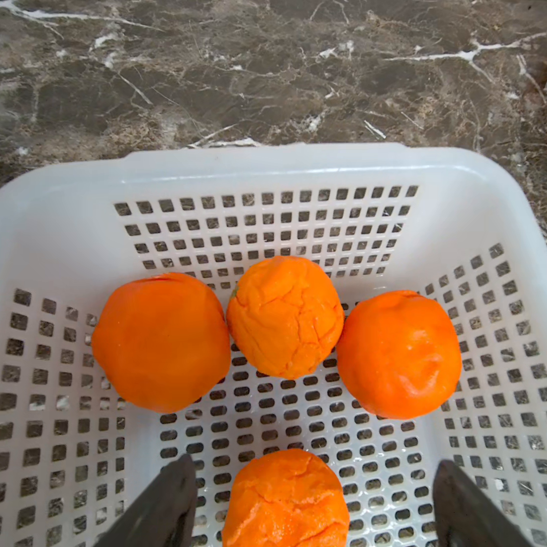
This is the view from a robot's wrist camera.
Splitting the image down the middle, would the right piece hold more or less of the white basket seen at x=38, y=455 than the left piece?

less

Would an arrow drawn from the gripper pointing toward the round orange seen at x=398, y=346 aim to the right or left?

right

